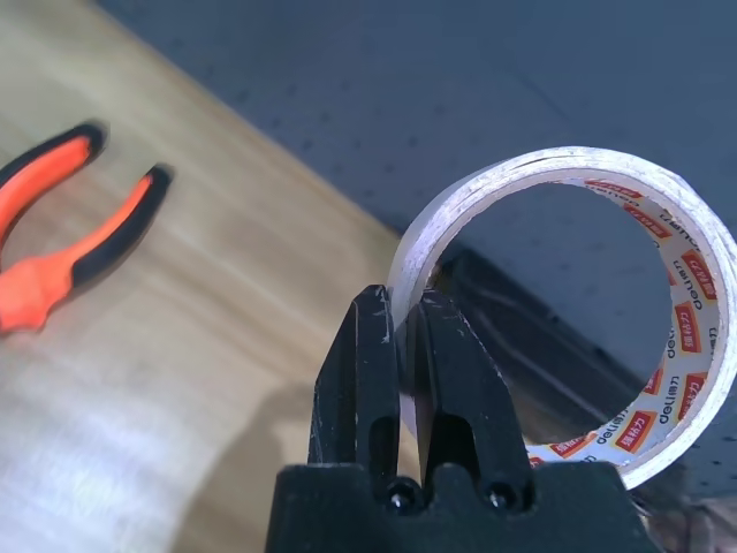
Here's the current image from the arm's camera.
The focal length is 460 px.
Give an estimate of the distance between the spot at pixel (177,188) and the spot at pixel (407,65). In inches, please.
5.2 inches
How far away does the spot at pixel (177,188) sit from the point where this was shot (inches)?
9.1 inches
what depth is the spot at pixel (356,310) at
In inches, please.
4.2 inches
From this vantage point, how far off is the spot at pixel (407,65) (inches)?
9.0 inches
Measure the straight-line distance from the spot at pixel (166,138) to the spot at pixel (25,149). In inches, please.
2.5 inches
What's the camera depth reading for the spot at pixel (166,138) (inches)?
9.7 inches
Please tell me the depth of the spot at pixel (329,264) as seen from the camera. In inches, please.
10.1 inches
